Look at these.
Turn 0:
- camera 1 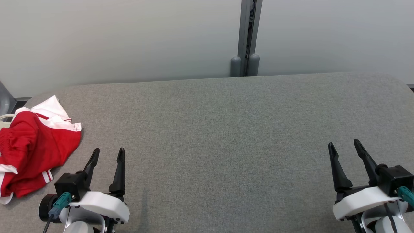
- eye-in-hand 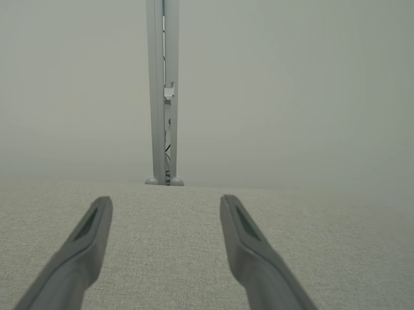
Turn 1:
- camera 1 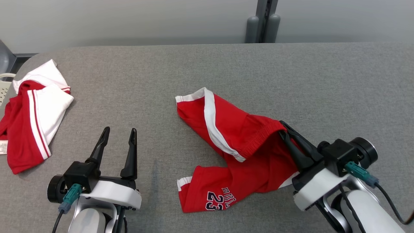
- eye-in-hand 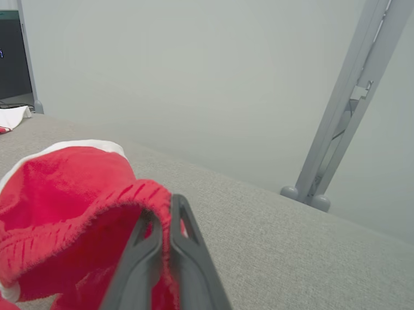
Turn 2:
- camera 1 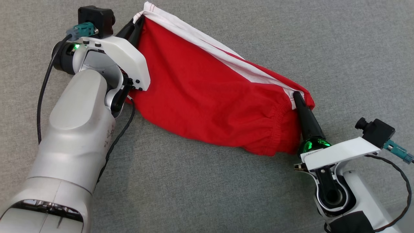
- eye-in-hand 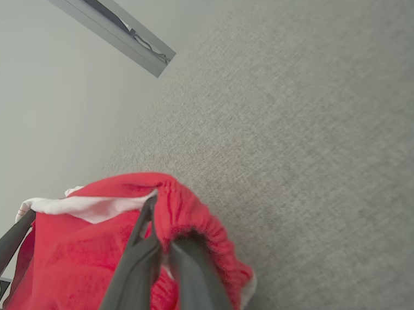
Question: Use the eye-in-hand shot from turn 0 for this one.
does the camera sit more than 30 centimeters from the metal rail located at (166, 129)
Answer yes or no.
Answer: yes

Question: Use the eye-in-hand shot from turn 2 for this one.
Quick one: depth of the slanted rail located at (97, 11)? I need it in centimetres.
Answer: 51.5

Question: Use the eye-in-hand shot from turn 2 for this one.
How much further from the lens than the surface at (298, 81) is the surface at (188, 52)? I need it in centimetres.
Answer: 13.3

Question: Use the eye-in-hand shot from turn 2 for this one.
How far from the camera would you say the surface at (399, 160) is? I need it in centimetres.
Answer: 8.7

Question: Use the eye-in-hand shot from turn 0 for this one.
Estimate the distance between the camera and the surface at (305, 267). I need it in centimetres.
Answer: 29.8

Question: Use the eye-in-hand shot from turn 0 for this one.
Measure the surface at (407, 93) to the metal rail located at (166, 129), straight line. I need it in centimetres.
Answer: 57.1

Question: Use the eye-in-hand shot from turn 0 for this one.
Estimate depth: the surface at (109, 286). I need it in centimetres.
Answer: 23.7

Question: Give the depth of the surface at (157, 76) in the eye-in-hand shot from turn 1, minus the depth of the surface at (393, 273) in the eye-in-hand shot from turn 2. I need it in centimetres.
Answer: 65.8

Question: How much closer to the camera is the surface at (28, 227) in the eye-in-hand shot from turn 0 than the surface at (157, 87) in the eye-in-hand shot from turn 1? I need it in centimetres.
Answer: 44.1

